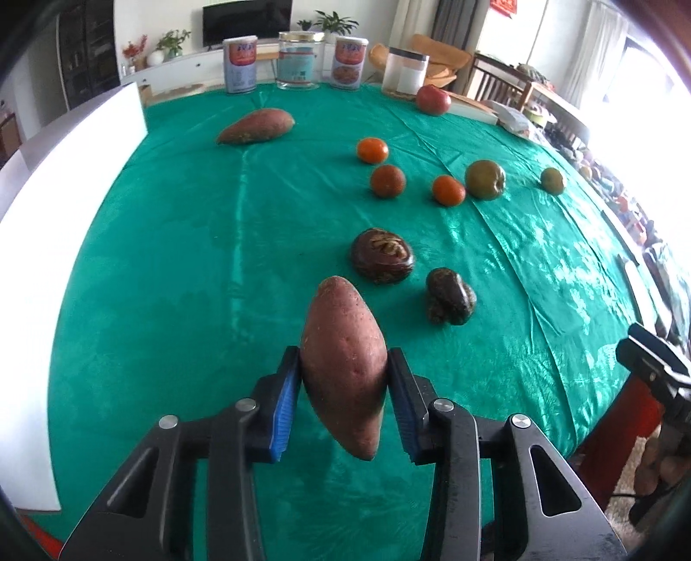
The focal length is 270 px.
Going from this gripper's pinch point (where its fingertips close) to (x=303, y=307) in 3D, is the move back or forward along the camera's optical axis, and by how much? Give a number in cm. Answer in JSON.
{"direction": "forward", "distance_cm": 3.7}

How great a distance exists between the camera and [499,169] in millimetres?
238

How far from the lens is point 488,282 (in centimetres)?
20.1

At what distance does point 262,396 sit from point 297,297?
0.095 meters

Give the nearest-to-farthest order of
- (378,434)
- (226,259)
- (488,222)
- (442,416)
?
(442,416) → (378,434) → (226,259) → (488,222)

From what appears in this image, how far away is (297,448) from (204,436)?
0.234 feet

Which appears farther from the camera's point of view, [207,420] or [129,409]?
[129,409]

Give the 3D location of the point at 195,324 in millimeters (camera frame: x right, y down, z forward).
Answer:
(-93, 24, 151)

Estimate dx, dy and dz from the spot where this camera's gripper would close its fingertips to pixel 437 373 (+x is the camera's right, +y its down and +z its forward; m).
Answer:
(0.060, 0.020, 0.024)

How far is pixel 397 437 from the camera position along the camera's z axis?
0.428ft

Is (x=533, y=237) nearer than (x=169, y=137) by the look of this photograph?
Yes

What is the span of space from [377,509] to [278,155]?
0.321 metres

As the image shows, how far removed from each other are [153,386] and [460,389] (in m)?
0.191

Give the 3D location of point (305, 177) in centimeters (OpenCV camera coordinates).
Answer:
(-3.6, -10.6, 24.4)

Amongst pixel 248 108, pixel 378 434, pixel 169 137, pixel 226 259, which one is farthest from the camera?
pixel 248 108

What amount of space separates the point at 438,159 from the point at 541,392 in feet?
0.971

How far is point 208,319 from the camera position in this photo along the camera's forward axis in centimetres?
15.4

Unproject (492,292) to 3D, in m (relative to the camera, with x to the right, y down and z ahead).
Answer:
(0.124, 0.005, 0.196)

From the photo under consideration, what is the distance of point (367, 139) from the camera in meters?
0.259

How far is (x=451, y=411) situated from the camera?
0.238ft

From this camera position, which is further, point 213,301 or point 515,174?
point 515,174

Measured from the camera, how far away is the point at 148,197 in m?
0.208

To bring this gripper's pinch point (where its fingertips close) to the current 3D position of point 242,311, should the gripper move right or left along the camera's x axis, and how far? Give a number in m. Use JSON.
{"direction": "left", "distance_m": 0.063}

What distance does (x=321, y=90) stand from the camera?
0.424m

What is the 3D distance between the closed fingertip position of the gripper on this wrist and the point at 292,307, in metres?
0.053

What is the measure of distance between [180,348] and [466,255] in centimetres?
23.0

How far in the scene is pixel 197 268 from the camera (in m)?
0.173
